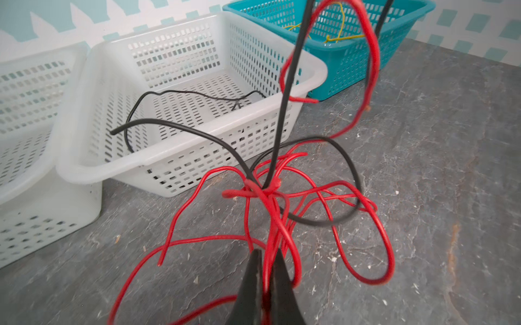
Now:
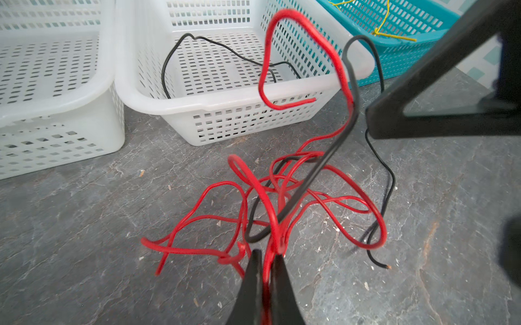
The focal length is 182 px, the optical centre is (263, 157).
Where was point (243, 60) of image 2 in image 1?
[216, 100]
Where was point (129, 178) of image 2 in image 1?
[104, 247]
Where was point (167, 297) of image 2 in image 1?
out of view
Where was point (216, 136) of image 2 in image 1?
[186, 183]
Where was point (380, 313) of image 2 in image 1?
out of view
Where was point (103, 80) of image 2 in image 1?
[45, 163]
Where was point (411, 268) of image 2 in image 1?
[436, 293]
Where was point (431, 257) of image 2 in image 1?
[460, 272]
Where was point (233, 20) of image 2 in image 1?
[205, 67]
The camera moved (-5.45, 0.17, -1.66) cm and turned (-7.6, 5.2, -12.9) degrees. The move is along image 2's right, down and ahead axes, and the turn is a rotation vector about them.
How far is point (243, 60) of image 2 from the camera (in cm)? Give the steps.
Same point in image 1: (216, 100)
Lens distortion: small, but non-square pixels can throw off triangulation
Estimated depth: about 35.5 cm
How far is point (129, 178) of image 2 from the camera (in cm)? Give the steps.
Same point in image 1: (104, 247)
Lens distortion: small
Corrected for the turn = (104, 247) rotated by (7.6, -5.2, 12.9) degrees = (66, 185)
Shift in x = 66 - 129 = -63 px
Pixels from centre = 66 - 263 = -197 px
Depth = (focal length * move right - pixels from centre * move ahead) / shift = (182 * (-5.45) - (-197) * (-1.66)) / (-63) = (-991.9 - 327.02) / (-63) = -1318.92 / (-63) = 20.9 cm
